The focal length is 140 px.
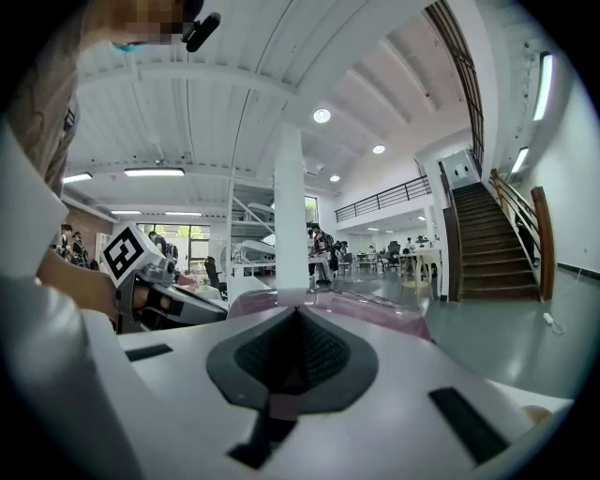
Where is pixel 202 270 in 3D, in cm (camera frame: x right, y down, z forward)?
(-411.9, 139.1, 519.0)

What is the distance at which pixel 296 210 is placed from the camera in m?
1.362

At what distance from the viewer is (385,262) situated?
499.6 cm

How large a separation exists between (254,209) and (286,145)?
0.804 m

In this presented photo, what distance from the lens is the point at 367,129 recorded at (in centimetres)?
505.9

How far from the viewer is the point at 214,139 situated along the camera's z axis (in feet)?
5.858

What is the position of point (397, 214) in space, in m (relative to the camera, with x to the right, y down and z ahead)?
(4.222, -1.012, 5.419)

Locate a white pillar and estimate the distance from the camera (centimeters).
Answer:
(291,206), 135.1 centimeters

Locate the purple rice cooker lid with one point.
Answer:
[379, 315]

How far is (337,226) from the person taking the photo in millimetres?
8181

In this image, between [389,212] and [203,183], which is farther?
[389,212]

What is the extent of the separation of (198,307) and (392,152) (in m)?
8.187

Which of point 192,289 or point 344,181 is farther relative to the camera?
point 344,181

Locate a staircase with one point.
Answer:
[488, 248]

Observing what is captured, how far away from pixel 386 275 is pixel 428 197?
3484mm

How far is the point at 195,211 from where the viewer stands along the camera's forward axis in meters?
4.308

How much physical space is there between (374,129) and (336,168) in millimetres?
3039

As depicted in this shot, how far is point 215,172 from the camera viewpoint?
2.480 m

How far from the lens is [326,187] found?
7.906 metres

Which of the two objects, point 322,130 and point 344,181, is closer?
point 322,130
